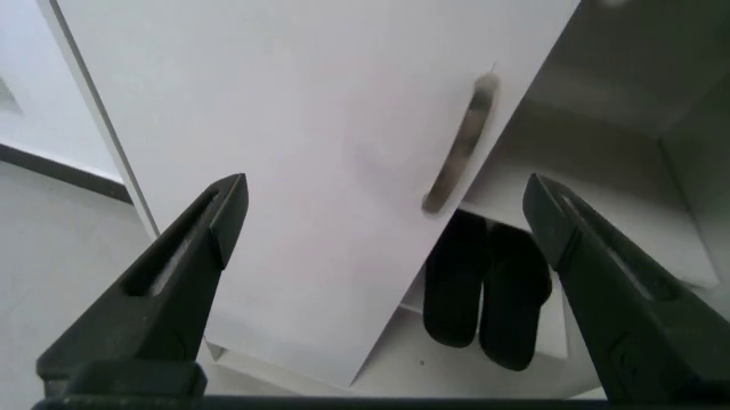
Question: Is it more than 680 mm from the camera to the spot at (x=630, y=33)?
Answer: Nope

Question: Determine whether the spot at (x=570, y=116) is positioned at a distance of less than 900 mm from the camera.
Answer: Yep

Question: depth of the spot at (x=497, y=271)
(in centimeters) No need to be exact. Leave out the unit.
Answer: 56

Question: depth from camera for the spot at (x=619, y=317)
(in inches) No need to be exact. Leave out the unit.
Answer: 3

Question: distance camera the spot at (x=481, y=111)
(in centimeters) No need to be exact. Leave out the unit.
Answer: 19

